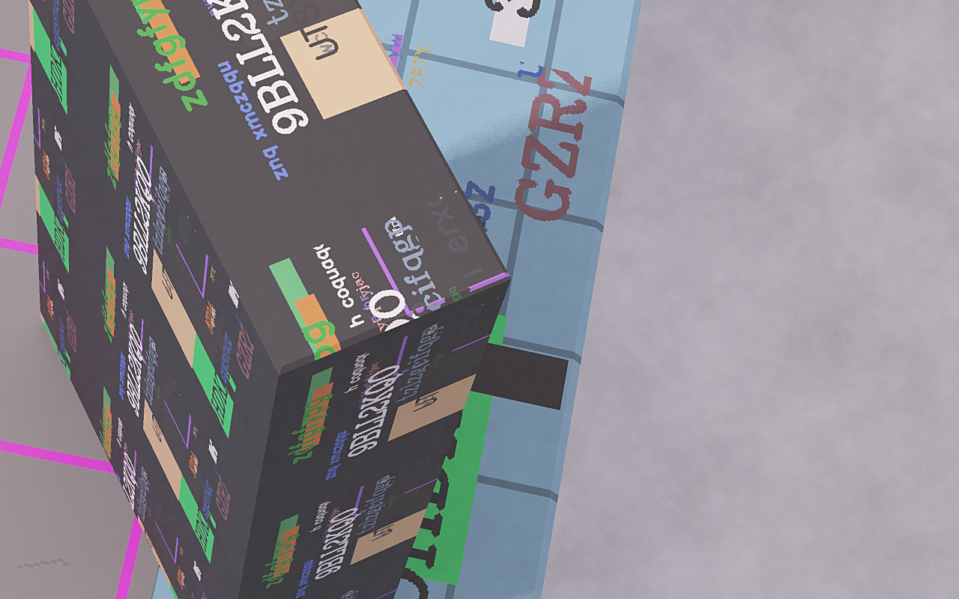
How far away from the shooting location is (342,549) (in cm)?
45.2

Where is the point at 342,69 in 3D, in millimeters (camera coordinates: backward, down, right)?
(-375, -34, -20)

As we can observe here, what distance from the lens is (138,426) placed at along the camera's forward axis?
473 millimetres

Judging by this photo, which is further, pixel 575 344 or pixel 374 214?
pixel 575 344

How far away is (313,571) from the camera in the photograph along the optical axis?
45.6 centimetres

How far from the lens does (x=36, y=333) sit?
53.1 centimetres

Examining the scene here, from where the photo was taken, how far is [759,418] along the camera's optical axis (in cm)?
123.5

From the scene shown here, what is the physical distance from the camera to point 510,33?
57.8 centimetres

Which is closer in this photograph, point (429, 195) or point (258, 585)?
point (429, 195)

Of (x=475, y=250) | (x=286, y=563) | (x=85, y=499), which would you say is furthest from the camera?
(x=85, y=499)

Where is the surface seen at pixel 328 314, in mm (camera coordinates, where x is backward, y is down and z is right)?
(-358, 2, -21)

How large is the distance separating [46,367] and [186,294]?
0.479 feet

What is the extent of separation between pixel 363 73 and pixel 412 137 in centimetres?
1.3

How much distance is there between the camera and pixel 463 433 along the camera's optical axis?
1.757ft

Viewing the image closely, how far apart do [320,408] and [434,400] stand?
0.029 m

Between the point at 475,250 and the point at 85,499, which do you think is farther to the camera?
the point at 85,499

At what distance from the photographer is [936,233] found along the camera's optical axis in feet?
4.237

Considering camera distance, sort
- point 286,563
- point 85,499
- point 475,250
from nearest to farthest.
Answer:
point 475,250, point 286,563, point 85,499

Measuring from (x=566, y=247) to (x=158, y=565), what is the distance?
0.116 m

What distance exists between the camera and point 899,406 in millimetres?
1248

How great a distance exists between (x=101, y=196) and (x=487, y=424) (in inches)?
5.50

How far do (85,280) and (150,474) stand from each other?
4.2 centimetres

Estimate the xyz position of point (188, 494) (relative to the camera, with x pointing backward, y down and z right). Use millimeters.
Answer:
(-453, 35, -52)
